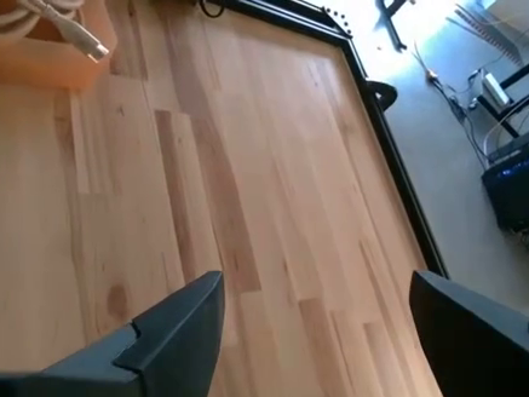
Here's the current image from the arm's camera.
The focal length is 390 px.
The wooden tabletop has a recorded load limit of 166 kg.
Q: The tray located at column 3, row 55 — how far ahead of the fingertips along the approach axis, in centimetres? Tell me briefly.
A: 26.8 cm in the pointing direction.
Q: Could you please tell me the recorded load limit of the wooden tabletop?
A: The recorded load limit of the wooden tabletop is 166 kg.
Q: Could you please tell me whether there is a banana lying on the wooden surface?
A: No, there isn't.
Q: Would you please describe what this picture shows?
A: A wooden tabletop with a black rail along its edge is seen between two dark gripper fingers, with an orange container holding a cable at the upper left and some equipment on the grey floor beyond.
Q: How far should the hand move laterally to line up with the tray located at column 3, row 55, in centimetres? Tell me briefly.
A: About 25.7 cm to the left.
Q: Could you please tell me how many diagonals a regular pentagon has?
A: A regular pentagon has five diagonals.
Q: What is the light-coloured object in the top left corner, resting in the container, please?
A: A cable with a metal-tipped plug.
